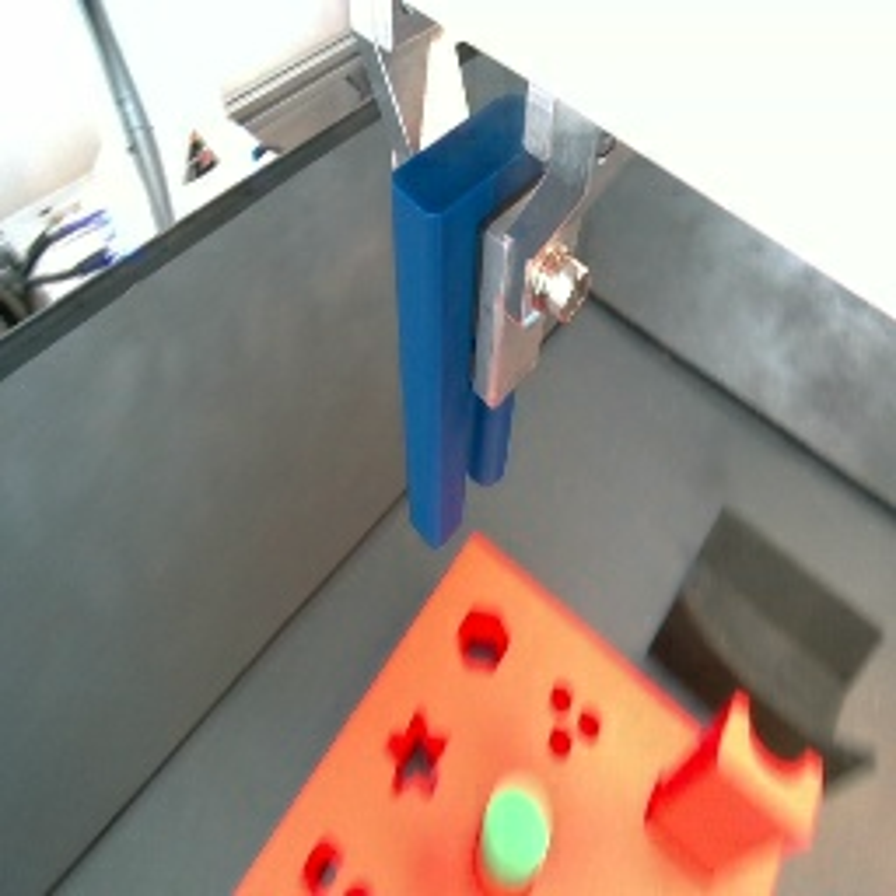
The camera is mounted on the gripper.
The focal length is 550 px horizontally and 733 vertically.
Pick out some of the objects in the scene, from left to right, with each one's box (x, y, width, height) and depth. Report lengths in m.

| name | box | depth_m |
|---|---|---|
| red board with holes | [238, 536, 581, 360] | 0.351 |
| red plastic block | [648, 693, 174, 179] | 0.243 |
| dark gray curved block | [651, 511, 231, 273] | 0.416 |

